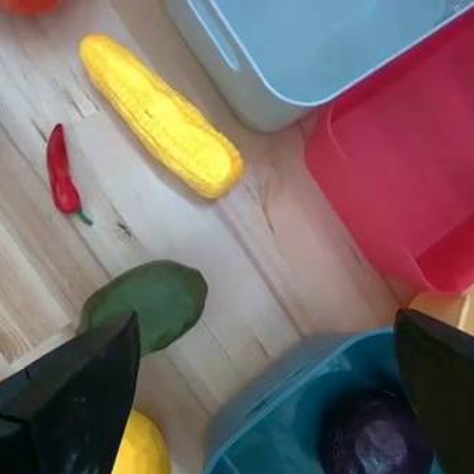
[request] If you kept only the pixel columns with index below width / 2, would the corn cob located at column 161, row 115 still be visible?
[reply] yes
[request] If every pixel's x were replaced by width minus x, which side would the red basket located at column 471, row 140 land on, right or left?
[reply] left
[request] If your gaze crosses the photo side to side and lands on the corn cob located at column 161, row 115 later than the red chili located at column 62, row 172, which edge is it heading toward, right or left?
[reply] right
